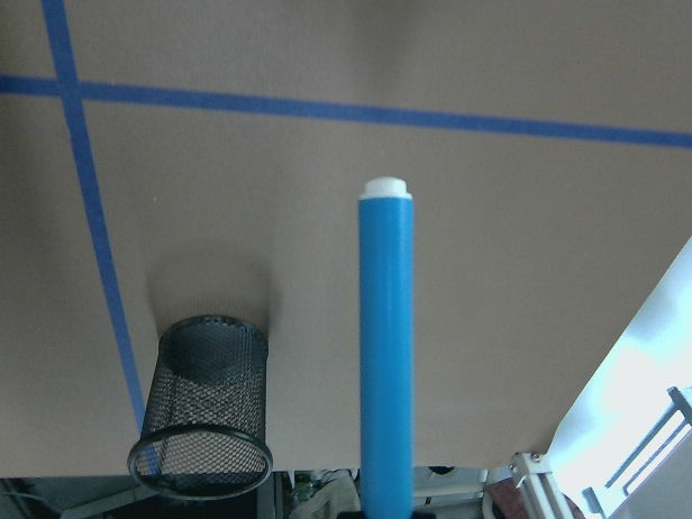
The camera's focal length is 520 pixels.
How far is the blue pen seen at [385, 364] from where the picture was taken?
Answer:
5 in
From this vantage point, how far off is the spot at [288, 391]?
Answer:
20 in
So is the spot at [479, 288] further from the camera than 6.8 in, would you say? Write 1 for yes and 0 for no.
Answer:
1
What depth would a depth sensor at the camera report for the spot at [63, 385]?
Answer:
19 in
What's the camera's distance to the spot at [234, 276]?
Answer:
15 in
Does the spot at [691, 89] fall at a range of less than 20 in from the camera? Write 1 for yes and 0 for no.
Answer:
1
